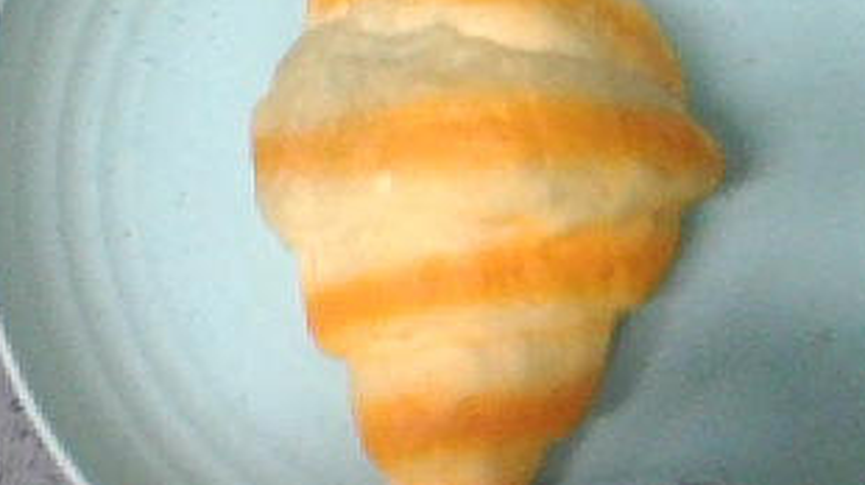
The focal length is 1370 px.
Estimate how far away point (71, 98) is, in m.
0.278
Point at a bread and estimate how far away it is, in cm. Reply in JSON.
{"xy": [475, 140], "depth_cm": 22.4}
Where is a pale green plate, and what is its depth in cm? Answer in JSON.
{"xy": [830, 363], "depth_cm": 25.5}
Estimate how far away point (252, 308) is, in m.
0.271
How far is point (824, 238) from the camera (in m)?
0.262
